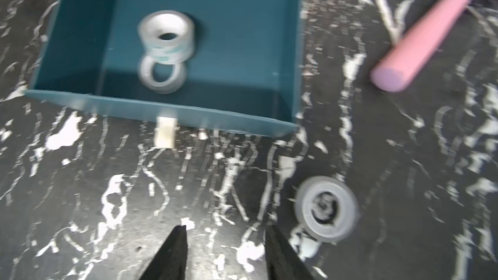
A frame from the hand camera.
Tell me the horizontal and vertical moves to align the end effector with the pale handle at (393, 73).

Move 13.6 centimetres right and 5.0 centimetres up.

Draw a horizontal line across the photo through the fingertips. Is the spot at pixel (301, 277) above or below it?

In the photo, the spot at pixel (301, 277) is below the fingertips.

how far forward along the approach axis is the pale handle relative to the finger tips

Roughly 9.9 centimetres.

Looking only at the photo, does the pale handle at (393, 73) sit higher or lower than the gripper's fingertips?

The pale handle at (393, 73) is higher in the photo.

